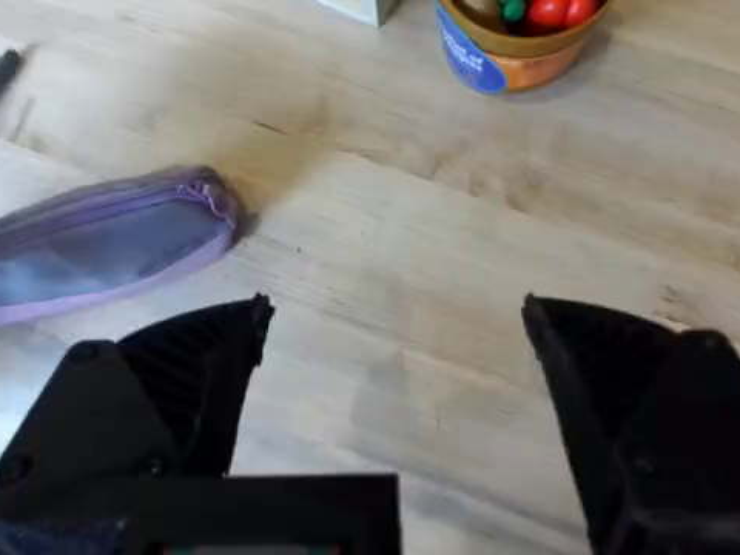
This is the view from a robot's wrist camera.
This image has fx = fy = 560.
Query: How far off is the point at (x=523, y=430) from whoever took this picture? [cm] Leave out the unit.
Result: 43.1
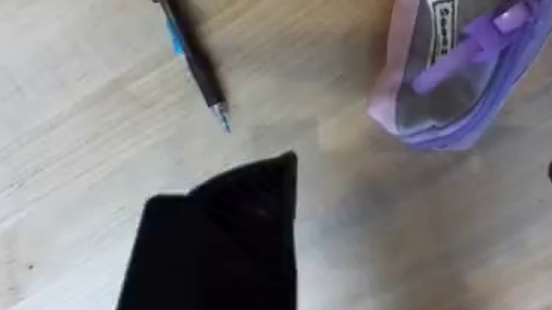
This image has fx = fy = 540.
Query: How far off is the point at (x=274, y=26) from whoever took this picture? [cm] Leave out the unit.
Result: 33.9
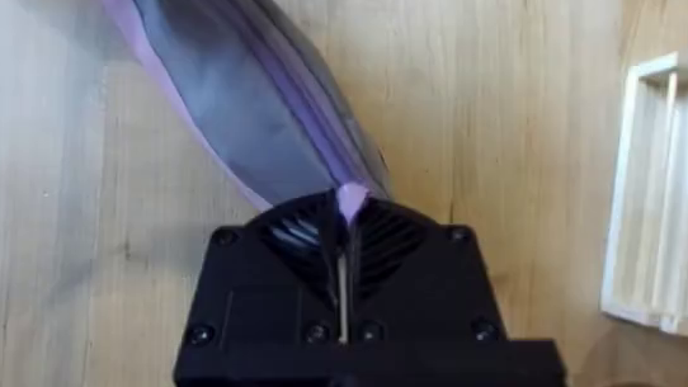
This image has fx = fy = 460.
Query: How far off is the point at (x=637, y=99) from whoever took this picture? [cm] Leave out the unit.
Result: 35.4
